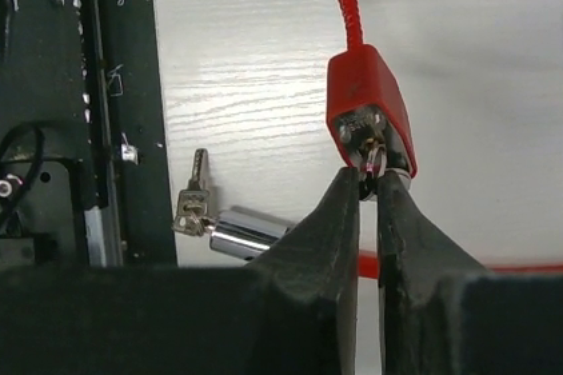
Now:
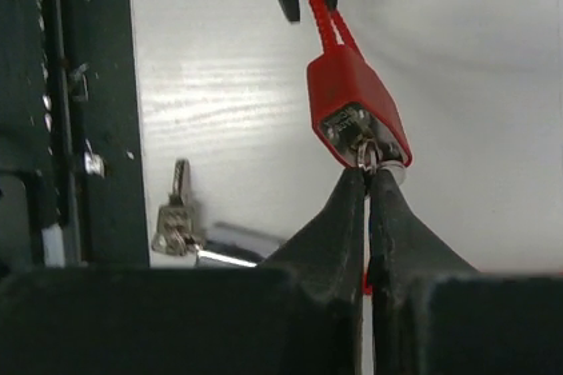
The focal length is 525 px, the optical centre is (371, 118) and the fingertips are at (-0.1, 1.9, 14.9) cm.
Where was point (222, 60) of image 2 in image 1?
[235, 58]
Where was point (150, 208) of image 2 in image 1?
[173, 192]
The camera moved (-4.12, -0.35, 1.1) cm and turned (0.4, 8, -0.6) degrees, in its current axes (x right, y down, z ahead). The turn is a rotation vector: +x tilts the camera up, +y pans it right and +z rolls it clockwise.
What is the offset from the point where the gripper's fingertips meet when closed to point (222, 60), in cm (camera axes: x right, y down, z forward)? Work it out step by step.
In image 1: (235, 58)
Lens distortion: small
Without the rotation = (235, 58) rotated by (-0.4, -8, 0.6) degrees = (154, 57)
Shift in x = 154 − 222 = -68 px
Pixels from centre = 154 − 371 = -217 px
Depth = (focal length × move right − pixels from centre × move ahead) ÷ shift = (525 × (-4.12) − (-217) × 1.1) ÷ (-68) = (-2163 − (-238.7)) ÷ (-68) = -1924.3 ÷ (-68) = 28.3 cm
Right of the camera = (x − centre x) × depth ÷ focal length = (222 − 371) × 28.3 ÷ 525 = -8.0 cm
Down from the camera = (y − centre y) × depth ÷ focal length = (60 − 118) × 28.3 ÷ 525 = -3.1 cm
From the fingertips = (right, down, depth) − fingertips = (-8.0, -3.1, 28.3) − (-0.1, 1.9, 14.9) = (-7.9, -5.0, 13.4) cm
Between the fingers? no
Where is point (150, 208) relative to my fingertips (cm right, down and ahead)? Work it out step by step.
In image 1: (173, 192)
Lens distortion: small
Without the rotation = (173, 192) rotated by (-0.4, -8, 0.6) degrees = (83, 198)
Shift in x = 83 − 150 = -67 px
Pixels from centre = 83 − 371 = -288 px
Depth = (focal length × move right − pixels from centre × move ahead) ÷ shift = (525 × (-4.12) − (-288) × 1.1) ÷ (-67) = (-2163 − (-316.8)) ÷ (-67) = -1846.2 ÷ (-67) = 27.6 cm
Right of the camera ≈ -11.7 cm
Down from the camera ≈ 4.8 cm
From the fingertips = (right, down, depth) − fingertips = (-11.7, 4.8, 27.6) − (-0.1, 1.9, 14.9) = (-11.6, 2.9, 12.7) cm
Between the fingers? no
